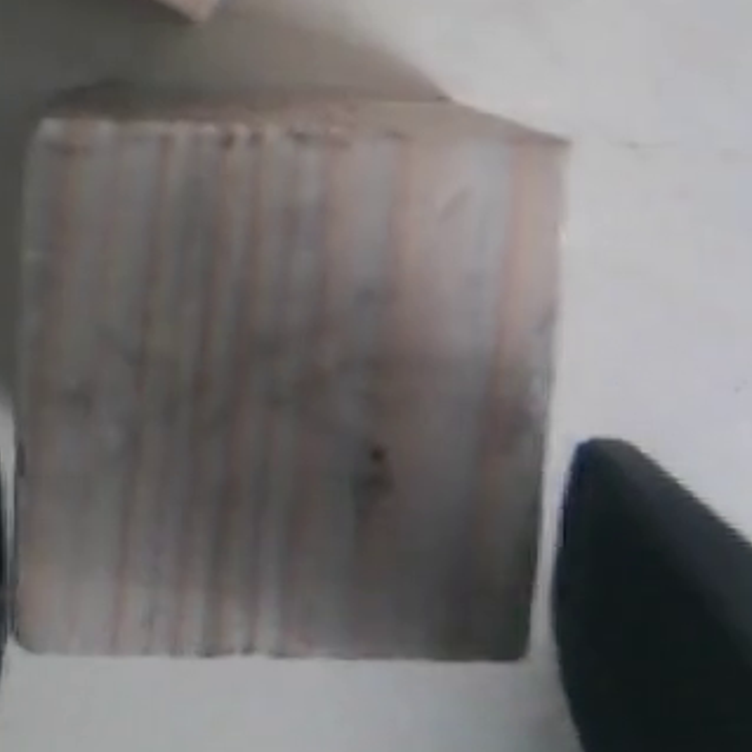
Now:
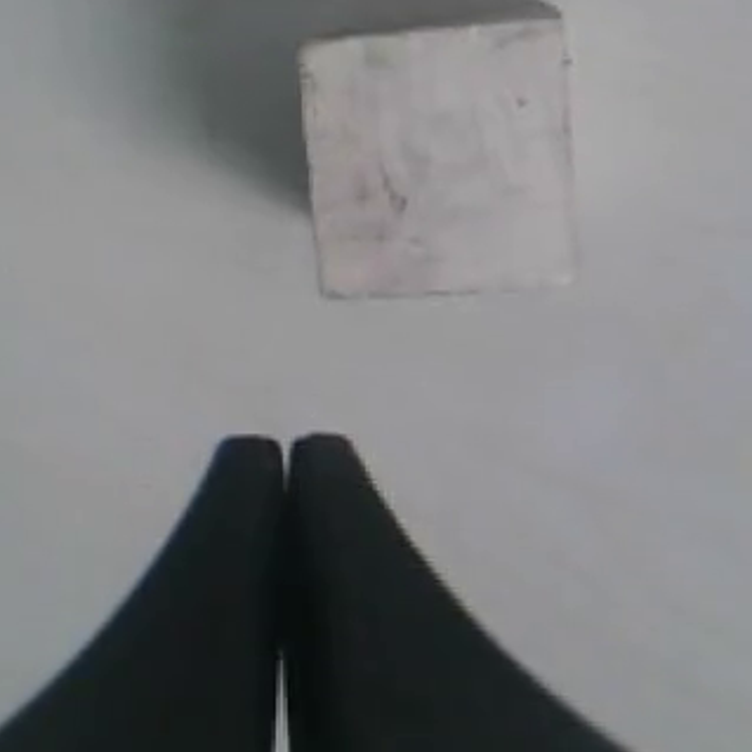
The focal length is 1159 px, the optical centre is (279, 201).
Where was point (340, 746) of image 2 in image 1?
on the gripper
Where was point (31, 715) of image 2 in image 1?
on the gripper
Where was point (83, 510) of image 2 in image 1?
out of view
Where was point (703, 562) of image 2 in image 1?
out of view
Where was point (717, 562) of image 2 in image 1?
out of view
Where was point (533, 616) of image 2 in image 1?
out of view
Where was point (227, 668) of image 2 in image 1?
on the gripper
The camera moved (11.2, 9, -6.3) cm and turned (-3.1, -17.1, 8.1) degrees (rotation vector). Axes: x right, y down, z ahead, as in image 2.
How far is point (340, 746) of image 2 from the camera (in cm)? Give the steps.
In image 1: it moves with the camera, so can't triangulate
Depth by eye ≈ 6.8 cm
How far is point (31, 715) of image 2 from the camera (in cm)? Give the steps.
In image 1: it moves with the camera, so can't triangulate
Depth by eye ≈ 7.1 cm
